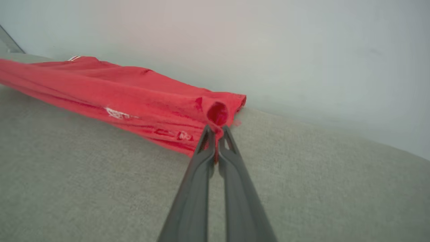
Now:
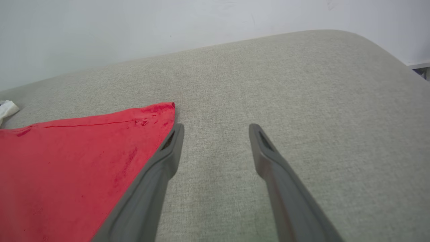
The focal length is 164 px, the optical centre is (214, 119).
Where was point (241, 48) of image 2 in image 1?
[296, 163]
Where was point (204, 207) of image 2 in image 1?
out of view
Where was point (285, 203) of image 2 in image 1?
on the gripper
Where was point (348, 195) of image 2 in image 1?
out of view
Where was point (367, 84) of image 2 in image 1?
out of view
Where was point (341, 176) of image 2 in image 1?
out of view
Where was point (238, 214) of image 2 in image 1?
out of view
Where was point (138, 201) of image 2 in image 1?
on the gripper
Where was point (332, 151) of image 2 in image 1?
out of view
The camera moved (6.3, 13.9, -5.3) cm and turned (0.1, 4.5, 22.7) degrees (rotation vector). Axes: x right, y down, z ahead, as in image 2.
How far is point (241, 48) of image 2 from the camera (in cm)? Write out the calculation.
In image 1: (296, 163)
Lens distortion: small
Corrected for the turn = (296, 163) rotated by (-0.1, -4.5, -22.7) degrees = (291, 130)
Shift in y = 130 - 48 = 82 px
Pixels from centre = 130 - 119 = 11 px
Depth = (focal length * move down - pixels from centre * move ahead) / shift = (164 * 13.9 - 11 * (-5.3)) / 82 = (2279.6 - (-58.3)) / 82 = 2337.9 / 82 = 28.5 cm
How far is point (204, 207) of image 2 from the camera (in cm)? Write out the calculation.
In image 1: out of view, so can't triangulate
Depth by eye ~ 13.0 cm
